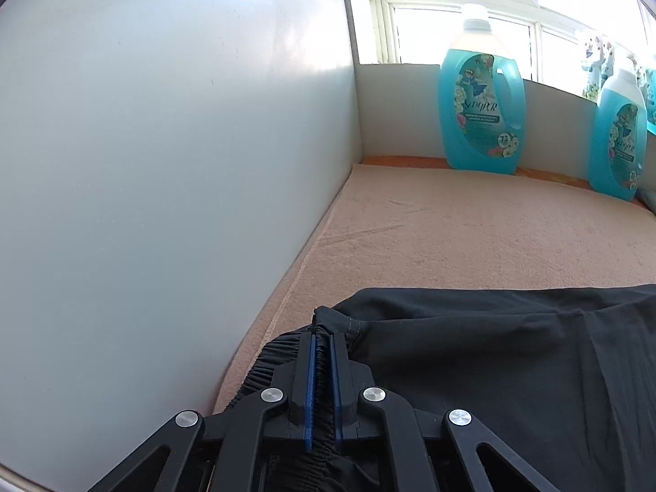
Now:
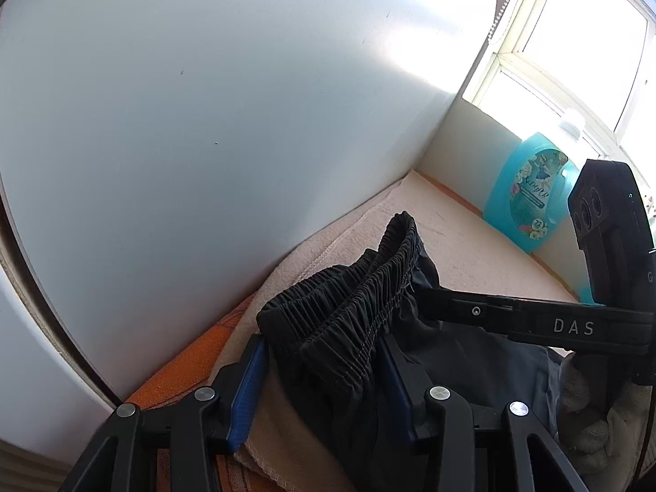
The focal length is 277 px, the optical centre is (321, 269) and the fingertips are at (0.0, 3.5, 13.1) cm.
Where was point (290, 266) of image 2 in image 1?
[235, 372]
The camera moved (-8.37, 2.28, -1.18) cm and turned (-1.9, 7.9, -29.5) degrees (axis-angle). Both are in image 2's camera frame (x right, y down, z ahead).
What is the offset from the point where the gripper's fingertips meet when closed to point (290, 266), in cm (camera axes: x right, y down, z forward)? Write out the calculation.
Same point in image 1: (235, 372)
Lens distortion: small
With the camera's turn undone = (235, 372) rotated by (1.9, -7.9, 29.5) degrees = (153, 300)
Parallax in x = 153 - 290 = -137 px
Pixels from centre = 153 - 321 = -168 px
Depth = (focal length * move right - pixels from centre * move ahead) / parallax = (277 * (-8.37) - (-168) * (-1.18)) / (-137) = (-2318.49 - 198.24) / (-137) = -2516.73 / (-137) = 18.4 cm
Right of the camera = (x - centre x) * depth / focal length = (290 - 321) * 18.4 / 277 = -2.1 cm
Down from the camera = (y - centre y) * depth / focal length = (266 - 269) * 18.4 / 277 = -0.2 cm
From the fingertips = (right, down, depth) - fingertips = (-2.1, -0.2, 18.4) - (0.0, 3.5, 13.1) = (-2.1, -3.7, 5.3) cm
Would closing now pinch that exact spot? no
